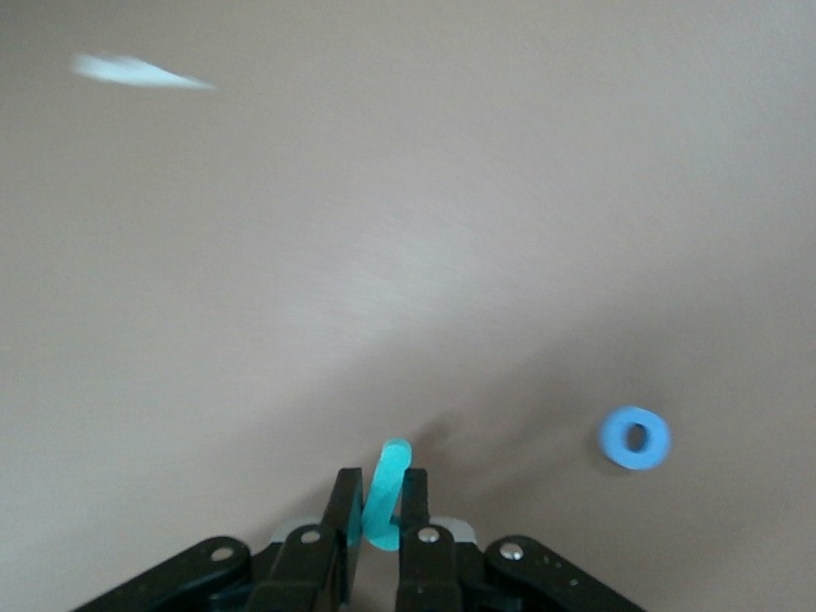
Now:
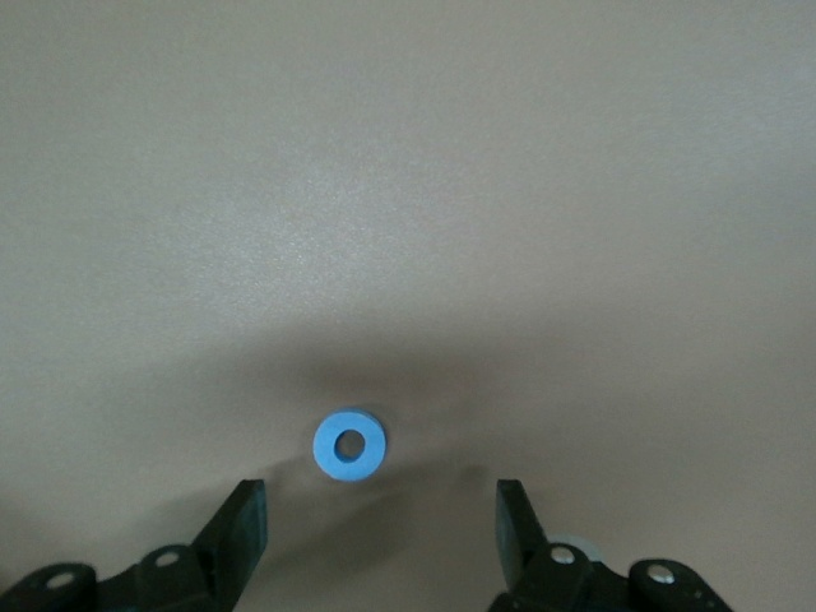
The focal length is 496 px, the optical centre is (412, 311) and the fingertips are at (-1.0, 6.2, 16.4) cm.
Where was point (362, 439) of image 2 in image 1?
[644, 432]
